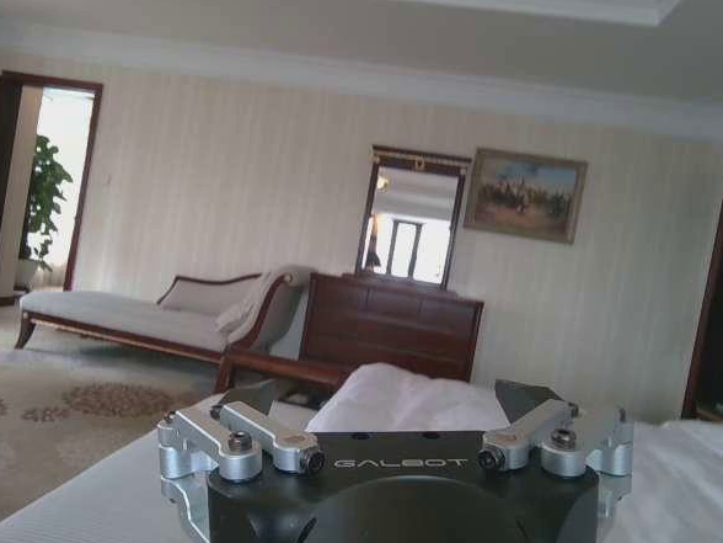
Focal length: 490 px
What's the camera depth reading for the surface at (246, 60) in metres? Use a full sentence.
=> Seen from the camera, the surface at (246, 60) lies at a depth of 3.75 meters.
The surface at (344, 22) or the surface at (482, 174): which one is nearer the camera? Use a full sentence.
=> Weighing the surface at (344, 22) against the surface at (482, 174) for camera distance, the nearer is the surface at (344, 22).
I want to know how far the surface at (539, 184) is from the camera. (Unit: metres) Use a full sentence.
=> The surface at (539, 184) appears at a camera distance of 3.51 meters.
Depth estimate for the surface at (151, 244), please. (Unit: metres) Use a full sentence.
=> From the lens, the surface at (151, 244) is about 3.82 meters away.
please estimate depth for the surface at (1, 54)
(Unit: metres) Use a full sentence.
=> From the viewpoint of this photo, the surface at (1, 54) is 3.96 meters away.
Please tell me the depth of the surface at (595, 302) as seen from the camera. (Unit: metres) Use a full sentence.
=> The camera is separated from the surface at (595, 302) by 3.46 meters.
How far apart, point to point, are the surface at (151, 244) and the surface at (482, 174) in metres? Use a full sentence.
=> The distance of the surface at (151, 244) from the surface at (482, 174) is about 2.60 meters.
